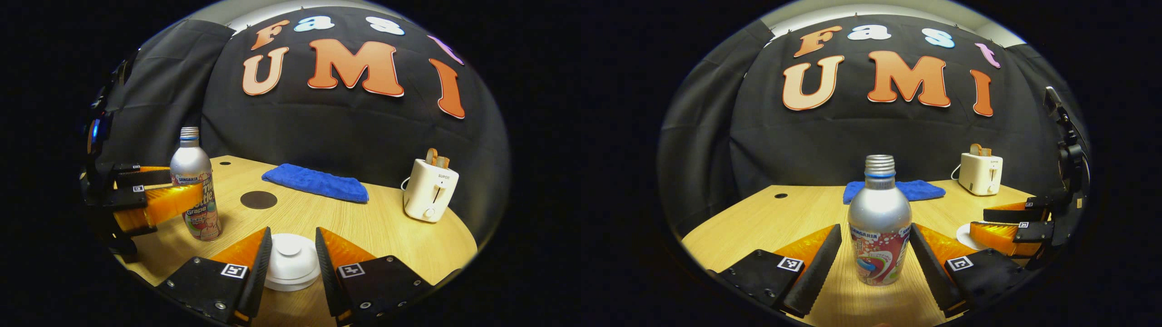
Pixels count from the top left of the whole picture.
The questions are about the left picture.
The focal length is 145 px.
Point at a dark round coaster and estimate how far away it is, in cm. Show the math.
Location: (258, 200)
Edges: (240, 200), (277, 200)
Apparent size = 277 − 240 = 37 px
Real size ≈ 9.4 cm
Depth = focal length × real size ÷ apparent size = 145 × 9.4 ÷ 37 = 36.8 cm
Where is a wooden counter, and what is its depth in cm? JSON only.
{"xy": [345, 227], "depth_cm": 25.6}
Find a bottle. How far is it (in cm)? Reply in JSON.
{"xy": [192, 161], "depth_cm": 14.9}
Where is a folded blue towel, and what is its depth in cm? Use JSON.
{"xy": [318, 183], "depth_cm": 44.9}
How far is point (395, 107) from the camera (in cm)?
34.2
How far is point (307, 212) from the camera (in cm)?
31.3
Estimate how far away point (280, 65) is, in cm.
47.2
